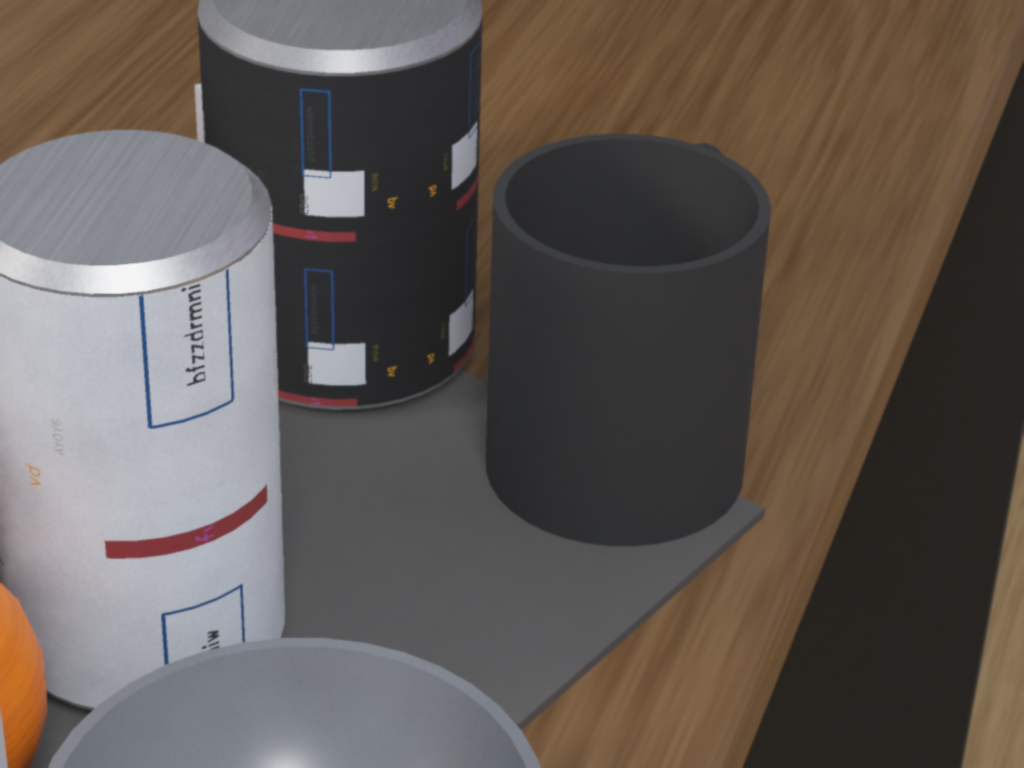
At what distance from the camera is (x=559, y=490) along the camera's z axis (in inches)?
23.86

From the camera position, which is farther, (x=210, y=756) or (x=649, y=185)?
(x=649, y=185)

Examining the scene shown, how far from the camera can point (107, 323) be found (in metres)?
0.488

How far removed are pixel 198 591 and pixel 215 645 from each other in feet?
0.058

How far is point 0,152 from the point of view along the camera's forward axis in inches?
30.62

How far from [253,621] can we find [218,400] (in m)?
0.066

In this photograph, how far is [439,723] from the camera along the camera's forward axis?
52.1cm

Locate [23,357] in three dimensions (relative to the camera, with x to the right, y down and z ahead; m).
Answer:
(-0.102, -0.006, 0.498)

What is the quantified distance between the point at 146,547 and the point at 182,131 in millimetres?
298

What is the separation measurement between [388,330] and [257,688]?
14.0cm

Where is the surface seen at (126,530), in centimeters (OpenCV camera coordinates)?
(-8.4, 3.2, 51.8)

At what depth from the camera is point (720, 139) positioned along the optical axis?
2.622ft

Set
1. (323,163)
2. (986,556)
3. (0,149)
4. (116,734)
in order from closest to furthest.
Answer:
(116,734)
(323,163)
(0,149)
(986,556)

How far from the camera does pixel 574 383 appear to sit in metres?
0.586

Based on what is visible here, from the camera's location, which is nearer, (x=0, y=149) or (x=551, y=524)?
(x=551, y=524)

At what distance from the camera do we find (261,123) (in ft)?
1.992

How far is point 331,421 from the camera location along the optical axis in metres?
0.653
